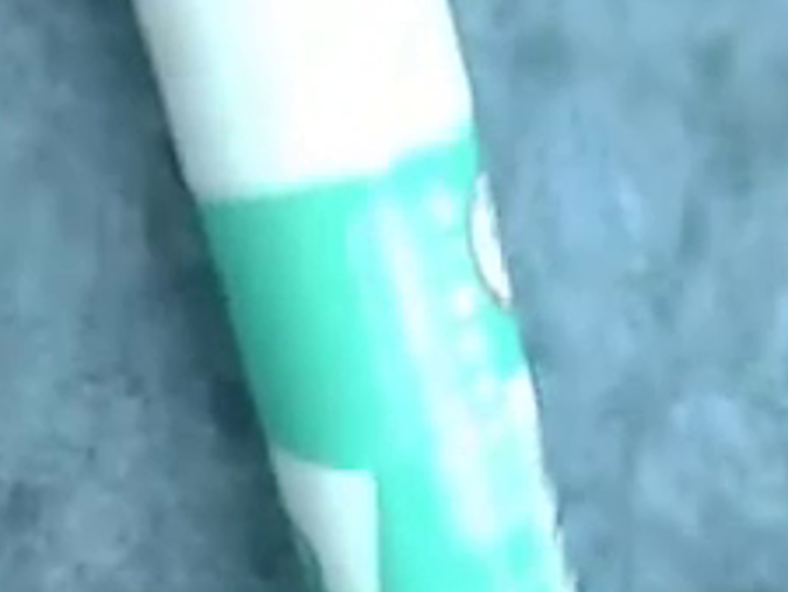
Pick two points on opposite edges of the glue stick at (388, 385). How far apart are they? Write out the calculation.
True size: about 2.0 cm
Edges: (259, 419), (523, 350)
Apparent size = sqrt((523 - 259)^2 + (419 - 350)^2) = 273 px
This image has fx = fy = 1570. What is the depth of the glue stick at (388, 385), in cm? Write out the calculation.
Depth = focal length * true size / apparent size = 1570 * 2.0 / 273 = 11.5 cm
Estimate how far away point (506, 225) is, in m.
0.120
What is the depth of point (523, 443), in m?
0.114
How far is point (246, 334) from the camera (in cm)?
11.1
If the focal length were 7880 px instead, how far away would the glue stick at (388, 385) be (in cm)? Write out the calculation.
Depth = focal length * true size / apparent size = 7880 * 2.0 / 273 = 57.7 cm
